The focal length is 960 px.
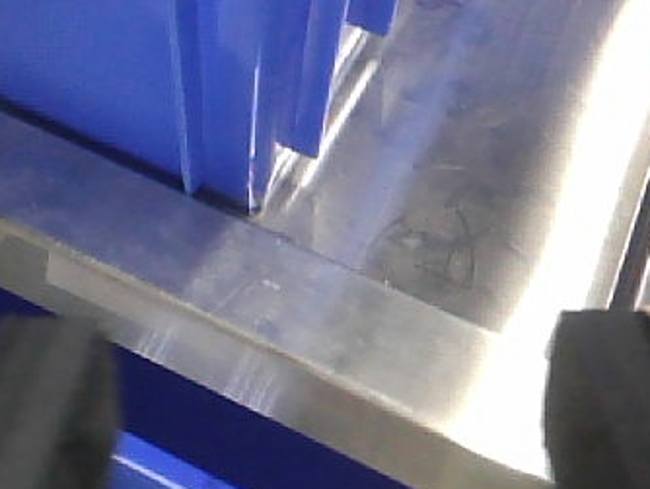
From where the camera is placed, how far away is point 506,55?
0.392 metres

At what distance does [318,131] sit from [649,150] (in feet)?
0.455

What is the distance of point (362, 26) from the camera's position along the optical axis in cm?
36.7

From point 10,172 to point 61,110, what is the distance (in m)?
0.027

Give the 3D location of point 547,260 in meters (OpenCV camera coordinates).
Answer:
(0.079, 0.005, 0.346)

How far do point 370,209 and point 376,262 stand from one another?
0.022m

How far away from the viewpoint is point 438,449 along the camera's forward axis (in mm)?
293

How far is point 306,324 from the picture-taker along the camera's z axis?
0.301 meters

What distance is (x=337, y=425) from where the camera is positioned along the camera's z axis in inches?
12.13

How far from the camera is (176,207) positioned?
1.041 ft

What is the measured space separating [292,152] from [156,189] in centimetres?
5.4

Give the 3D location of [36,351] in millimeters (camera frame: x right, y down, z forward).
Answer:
(-31, 11, 105)

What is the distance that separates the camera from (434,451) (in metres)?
0.295

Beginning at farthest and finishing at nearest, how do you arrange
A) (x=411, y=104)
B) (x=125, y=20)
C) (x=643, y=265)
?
(x=411, y=104) > (x=643, y=265) > (x=125, y=20)

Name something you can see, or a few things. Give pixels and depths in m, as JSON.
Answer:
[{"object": "steel shelf", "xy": [528, 137], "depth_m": 0.372}]

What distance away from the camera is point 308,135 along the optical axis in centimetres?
32.8

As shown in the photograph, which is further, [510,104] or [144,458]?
[144,458]

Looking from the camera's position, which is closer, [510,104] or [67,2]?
[67,2]
